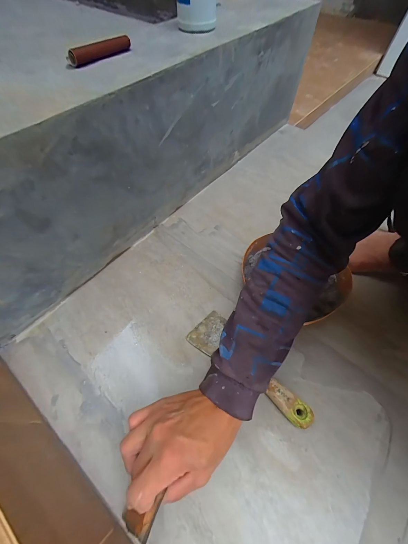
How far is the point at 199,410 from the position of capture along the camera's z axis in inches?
9.81

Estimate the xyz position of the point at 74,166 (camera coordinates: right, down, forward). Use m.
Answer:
(-0.168, -0.137, 0.302)

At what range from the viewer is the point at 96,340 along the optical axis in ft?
1.238

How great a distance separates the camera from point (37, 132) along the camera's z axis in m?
0.253

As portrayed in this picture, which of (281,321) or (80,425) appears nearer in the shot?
(281,321)

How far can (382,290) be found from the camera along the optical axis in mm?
441

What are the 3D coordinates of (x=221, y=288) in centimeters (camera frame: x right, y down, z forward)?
(3.2, 3.1, 43.4)

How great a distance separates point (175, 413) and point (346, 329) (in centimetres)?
31.0

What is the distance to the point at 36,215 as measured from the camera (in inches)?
11.88

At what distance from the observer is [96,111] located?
0.950 ft

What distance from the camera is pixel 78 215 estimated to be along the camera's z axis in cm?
35.1

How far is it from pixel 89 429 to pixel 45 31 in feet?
3.098

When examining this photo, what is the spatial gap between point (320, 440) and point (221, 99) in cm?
60.1

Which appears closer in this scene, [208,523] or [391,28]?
[208,523]

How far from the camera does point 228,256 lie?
0.478 meters

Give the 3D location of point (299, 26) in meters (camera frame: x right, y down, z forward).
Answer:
(0.223, -0.574, 0.545)

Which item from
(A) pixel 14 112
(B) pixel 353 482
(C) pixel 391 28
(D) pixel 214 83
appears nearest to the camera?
(A) pixel 14 112

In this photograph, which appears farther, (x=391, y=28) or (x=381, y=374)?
(x=391, y=28)

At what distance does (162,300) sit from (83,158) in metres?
0.245

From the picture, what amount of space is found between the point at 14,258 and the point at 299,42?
0.784 metres

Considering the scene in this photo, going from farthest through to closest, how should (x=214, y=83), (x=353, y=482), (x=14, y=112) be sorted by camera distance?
(x=214, y=83) → (x=353, y=482) → (x=14, y=112)

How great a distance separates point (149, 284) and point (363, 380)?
0.380 m

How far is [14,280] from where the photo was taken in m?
0.324
